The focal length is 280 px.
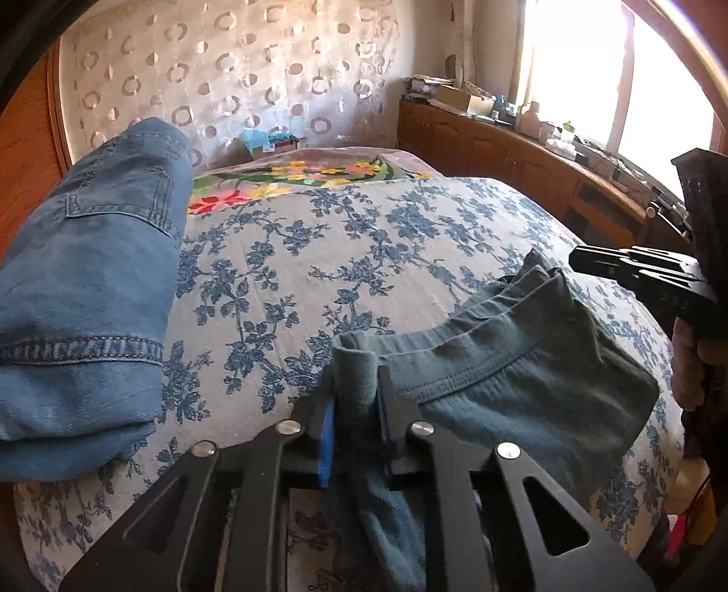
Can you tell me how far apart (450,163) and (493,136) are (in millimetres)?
395

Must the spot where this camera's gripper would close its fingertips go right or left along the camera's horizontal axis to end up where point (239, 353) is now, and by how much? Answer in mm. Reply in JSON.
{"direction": "left", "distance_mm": 69}

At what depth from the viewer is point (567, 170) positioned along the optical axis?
0.89 metres

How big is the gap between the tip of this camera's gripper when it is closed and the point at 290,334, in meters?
0.06

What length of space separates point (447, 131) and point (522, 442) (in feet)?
6.04

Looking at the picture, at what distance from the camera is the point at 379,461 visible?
0.357 feet

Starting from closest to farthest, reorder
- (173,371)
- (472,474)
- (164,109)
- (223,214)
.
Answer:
(472,474) < (173,371) < (223,214) < (164,109)

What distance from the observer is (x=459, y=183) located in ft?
1.16

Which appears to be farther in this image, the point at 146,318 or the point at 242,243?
the point at 242,243

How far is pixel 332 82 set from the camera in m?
1.44

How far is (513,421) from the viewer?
0.12 metres

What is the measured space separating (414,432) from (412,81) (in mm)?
2284

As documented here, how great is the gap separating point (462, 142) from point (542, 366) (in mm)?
1701

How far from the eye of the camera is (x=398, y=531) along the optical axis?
0.09m

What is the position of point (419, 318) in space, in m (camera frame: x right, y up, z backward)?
(0.041, -0.008, -0.181)

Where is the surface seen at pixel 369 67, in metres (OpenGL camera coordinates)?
(0.089, 1.641, -1.416)

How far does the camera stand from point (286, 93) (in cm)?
141.0

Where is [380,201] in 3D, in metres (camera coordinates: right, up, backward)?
(0.026, 0.113, -0.290)

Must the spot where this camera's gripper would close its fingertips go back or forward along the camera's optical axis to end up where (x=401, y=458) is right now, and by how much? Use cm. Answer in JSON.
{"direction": "back", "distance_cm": 6.2}

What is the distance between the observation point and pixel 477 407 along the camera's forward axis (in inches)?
4.99

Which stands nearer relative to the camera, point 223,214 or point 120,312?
point 120,312

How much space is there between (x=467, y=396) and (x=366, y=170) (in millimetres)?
1108

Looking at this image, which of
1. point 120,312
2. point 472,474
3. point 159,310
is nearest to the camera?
point 472,474

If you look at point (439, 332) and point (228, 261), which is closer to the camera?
point (439, 332)

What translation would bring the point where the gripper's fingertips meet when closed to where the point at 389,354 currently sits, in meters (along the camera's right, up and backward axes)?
(0.018, 0.009, -0.018)

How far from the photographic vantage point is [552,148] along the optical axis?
97.2cm

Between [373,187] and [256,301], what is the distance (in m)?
0.21
